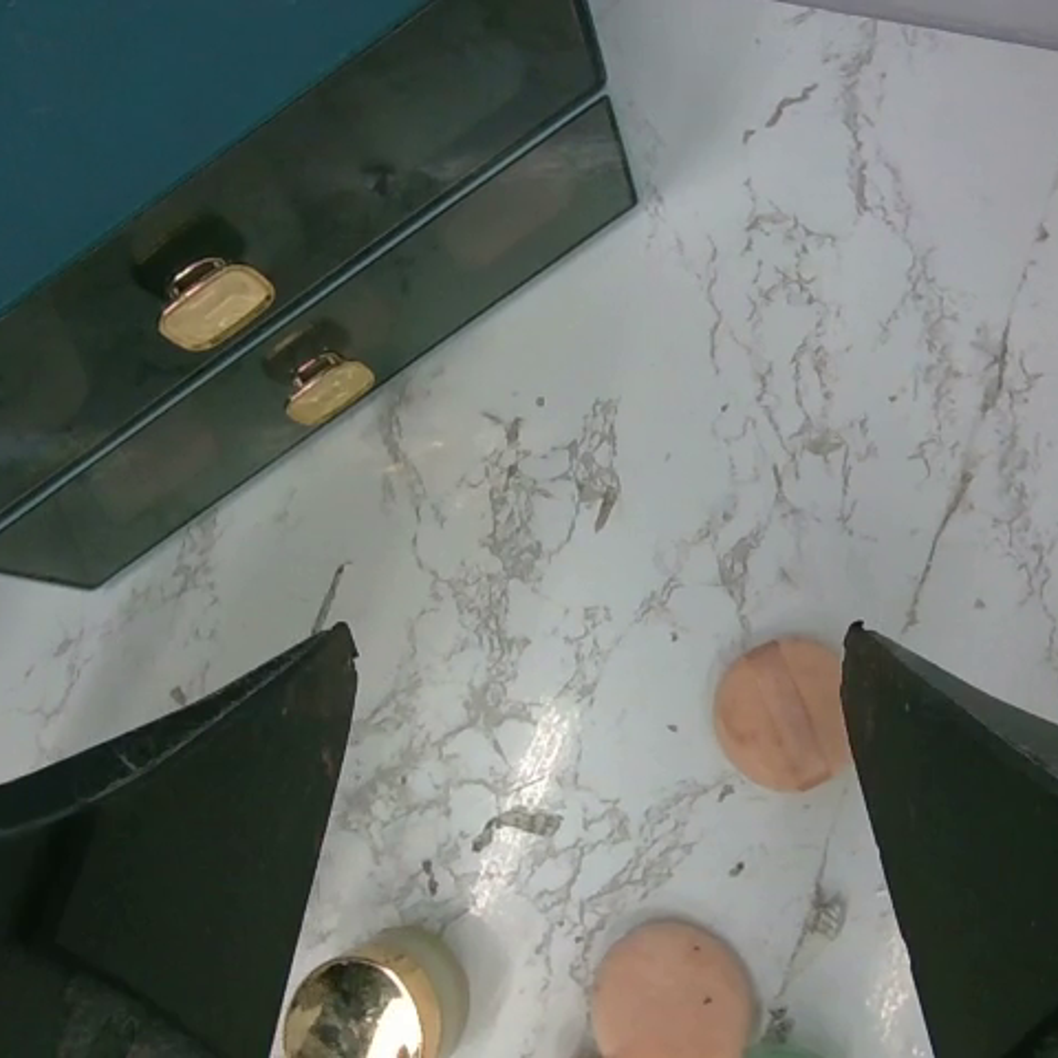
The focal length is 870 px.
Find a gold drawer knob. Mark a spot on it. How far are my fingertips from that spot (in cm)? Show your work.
Where the fingertips would meet: at (595, 651), depth: about 14.9 cm
Gold drawer knob: at (217, 296), depth: about 29.0 cm
Forward = object depth - fingertip depth = 29.0 - 14.9 = 14.1 cm
Right of the fingertips: about -13.0 cm
Down from the fingertips: about -10.0 cm
Total distance = sqrt(forward^2 + right^2 + down^2) = sqrt(14.1^2 + (-13.0)^2 + (-10.0)^2) = 21.6 cm
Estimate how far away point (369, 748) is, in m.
0.380
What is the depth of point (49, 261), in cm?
26.9
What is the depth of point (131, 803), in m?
0.080
